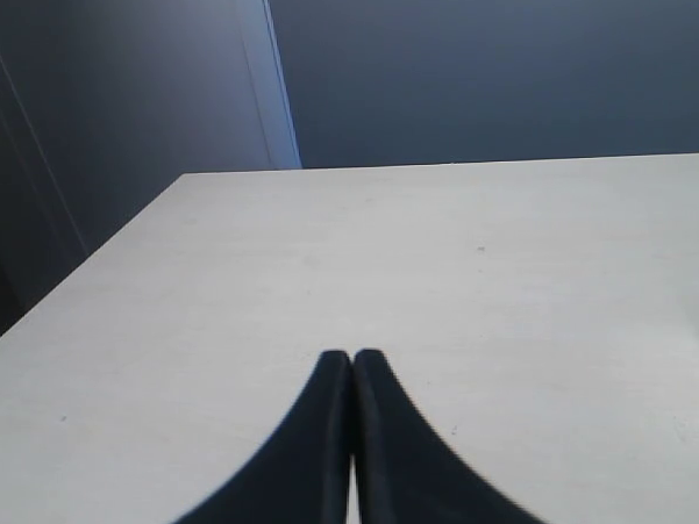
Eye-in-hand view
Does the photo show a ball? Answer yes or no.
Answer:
No
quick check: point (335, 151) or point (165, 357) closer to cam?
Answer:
point (165, 357)
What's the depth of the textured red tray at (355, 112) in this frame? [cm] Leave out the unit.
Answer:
Can't see any textured red tray
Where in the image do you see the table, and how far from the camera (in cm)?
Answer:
(498, 280), 49.0 centimetres
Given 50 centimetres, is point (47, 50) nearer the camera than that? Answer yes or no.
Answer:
No
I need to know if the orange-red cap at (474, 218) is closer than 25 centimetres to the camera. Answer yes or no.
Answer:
Can't see any orange-red cap
